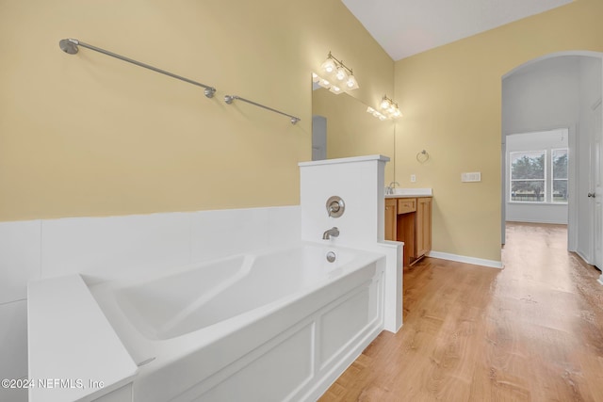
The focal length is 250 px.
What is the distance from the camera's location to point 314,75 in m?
2.17

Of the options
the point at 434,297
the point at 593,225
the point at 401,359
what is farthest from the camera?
the point at 593,225

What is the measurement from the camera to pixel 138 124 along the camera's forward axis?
46.7 inches

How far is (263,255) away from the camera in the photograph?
1.58 m

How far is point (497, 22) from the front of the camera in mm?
2797

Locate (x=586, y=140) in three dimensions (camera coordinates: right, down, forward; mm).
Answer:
(3740, -791, 3236)

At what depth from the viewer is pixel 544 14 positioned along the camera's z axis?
2.62 m

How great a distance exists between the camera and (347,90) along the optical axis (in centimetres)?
263

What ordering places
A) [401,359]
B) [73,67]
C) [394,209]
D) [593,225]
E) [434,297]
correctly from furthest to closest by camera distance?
1. [593,225]
2. [394,209]
3. [434,297]
4. [401,359]
5. [73,67]

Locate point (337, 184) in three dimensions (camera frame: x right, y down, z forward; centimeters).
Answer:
(27, -12, 184)

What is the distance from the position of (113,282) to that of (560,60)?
5.93 m

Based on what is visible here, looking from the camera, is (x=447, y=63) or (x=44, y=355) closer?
(x=44, y=355)

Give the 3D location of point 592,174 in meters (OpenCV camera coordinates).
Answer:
(3.54, -0.32, 3.00)

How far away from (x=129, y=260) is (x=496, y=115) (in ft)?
12.3

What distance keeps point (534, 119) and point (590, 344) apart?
3.89 metres

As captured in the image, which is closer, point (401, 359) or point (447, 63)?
point (401, 359)

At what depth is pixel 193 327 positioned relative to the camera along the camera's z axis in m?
1.18

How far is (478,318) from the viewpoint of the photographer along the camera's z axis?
1.73 meters

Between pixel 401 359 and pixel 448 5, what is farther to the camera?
pixel 448 5

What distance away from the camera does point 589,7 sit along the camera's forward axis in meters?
2.39

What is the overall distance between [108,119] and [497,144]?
3.62 meters

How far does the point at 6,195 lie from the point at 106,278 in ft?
1.51

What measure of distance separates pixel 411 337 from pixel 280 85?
195 cm
